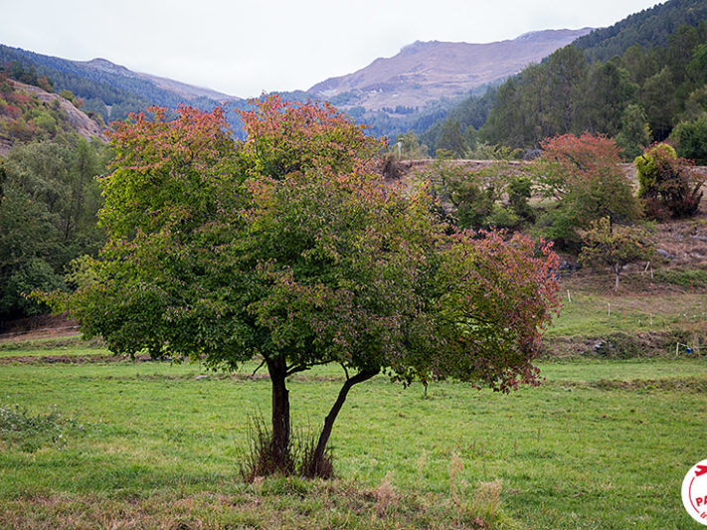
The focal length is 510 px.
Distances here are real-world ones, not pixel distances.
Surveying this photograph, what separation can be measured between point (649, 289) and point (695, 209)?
14.9 metres

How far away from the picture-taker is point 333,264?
9.14 m

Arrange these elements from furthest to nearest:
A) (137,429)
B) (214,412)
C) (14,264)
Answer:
(14,264) > (214,412) > (137,429)

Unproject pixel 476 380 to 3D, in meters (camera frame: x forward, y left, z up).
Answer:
(10.10, -2.45, -2.29)

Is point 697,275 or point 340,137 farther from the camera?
point 697,275

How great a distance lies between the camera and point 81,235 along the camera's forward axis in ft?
191

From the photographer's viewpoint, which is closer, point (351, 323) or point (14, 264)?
point (351, 323)

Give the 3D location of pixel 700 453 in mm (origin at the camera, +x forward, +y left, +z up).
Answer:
(14845, -10153, -5526)

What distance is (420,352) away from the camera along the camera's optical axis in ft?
31.1

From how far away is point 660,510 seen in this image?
401 inches

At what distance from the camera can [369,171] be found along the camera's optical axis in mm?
11443

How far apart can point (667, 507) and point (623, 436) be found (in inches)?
278

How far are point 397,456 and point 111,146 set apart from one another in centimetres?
1099

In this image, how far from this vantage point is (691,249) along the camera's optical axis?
43023 millimetres

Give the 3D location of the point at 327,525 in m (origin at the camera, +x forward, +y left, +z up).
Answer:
(7.15, 0.36, -3.65)

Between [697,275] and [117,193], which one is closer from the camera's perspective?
[117,193]

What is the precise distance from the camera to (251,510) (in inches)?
294

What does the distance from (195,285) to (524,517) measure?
24.1 ft

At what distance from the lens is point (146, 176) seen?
420 inches

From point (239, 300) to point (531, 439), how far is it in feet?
39.4

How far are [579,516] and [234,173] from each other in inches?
383

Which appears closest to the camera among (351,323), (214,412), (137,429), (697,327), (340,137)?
(351,323)

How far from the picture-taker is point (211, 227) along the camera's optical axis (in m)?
9.93
